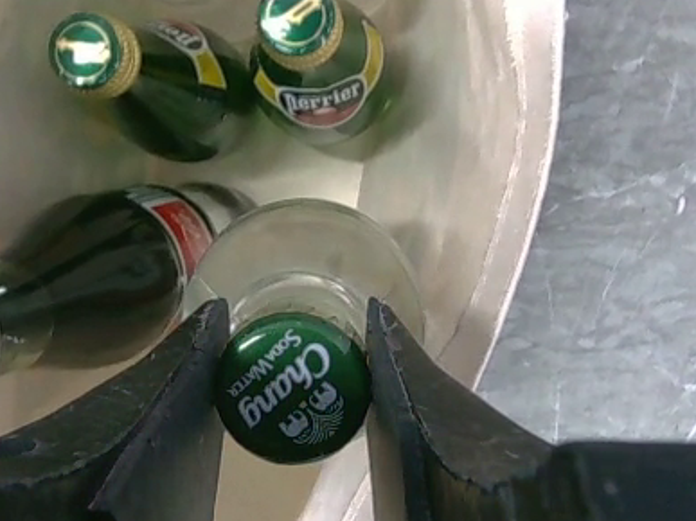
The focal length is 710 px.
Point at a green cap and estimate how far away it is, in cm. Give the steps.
Pixel: (94, 51)
Endpoints: (52, 38), (139, 71)
Size in the image = sqrt((139 - 52)^2 + (71 - 38)^2) = 93 px
True size ≈ 3.0 cm
Depth = focal length * true size / size in the image = 710 * 3.0 / 93 = 22.9 cm
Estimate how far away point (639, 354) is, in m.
0.411
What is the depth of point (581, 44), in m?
0.400
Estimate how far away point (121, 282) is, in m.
0.230
